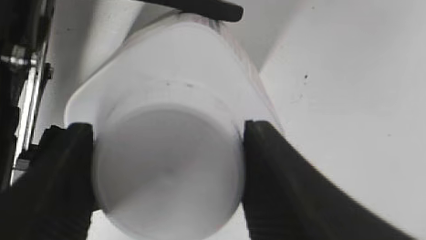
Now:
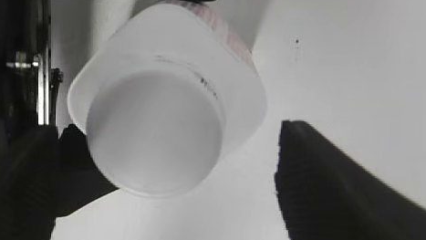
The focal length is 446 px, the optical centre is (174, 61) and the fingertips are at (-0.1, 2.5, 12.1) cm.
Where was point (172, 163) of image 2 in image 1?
[180, 213]
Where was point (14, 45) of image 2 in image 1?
[9, 35]
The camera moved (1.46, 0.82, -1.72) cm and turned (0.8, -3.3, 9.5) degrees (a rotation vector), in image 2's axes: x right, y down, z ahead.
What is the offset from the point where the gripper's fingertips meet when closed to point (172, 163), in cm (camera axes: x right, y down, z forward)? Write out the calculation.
Same point in image 1: (180, 213)
Lens distortion: small
Without the rotation = (180, 213) rotated by (-0.8, 3.3, -9.5) degrees = (231, 215)
Shift in x = 231 − 172 = 59 px
Pixels from centre = 231 − 174 = 57 px
Depth = (focal length × move right − pixels from centre × move ahead) ÷ shift = (446 × 1.46 − 57 × (-1.72)) ÷ 59 = (651.16 − (-98.04)) ÷ 59 = 749.2 ÷ 59 = 12.7 cm
Right of the camera = (x − centre x) × depth ÷ focal length = (172 − 174) × 12.7 ÷ 446 = -0.1 cm
Down from the camera = (y − centre y) × depth ÷ focal length = (163 − 61) × 12.7 ÷ 446 = 2.9 cm
Offset = (right, down, depth) − fingertips = (-0.1, 2.9, 12.7) − (-0.1, 2.5, 12.1) = (0.0, 0.4, 0.6) cm
Between the fingers? yes
